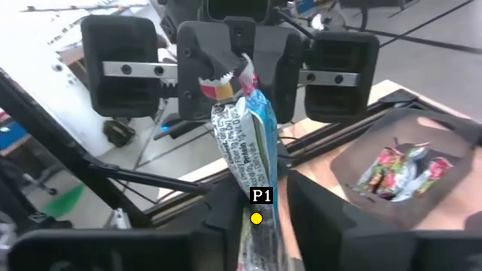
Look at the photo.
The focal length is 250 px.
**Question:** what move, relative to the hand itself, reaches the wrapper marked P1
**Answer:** left 0.00 meters, then down 0.01 meters, then back 0.02 meters

